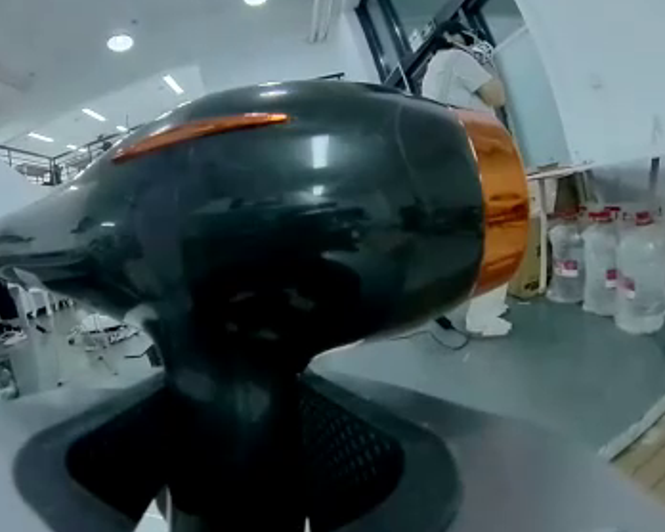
Point <8, 177> is at a depth of 242 centimeters.
Point <37, 362> sits 149 centimeters from the camera.
The camera sees point <4, 389> at a depth of 97 centimeters.
The Euclidean distance from point <335, 67> to point <285, 16> measures 166 centimeters.
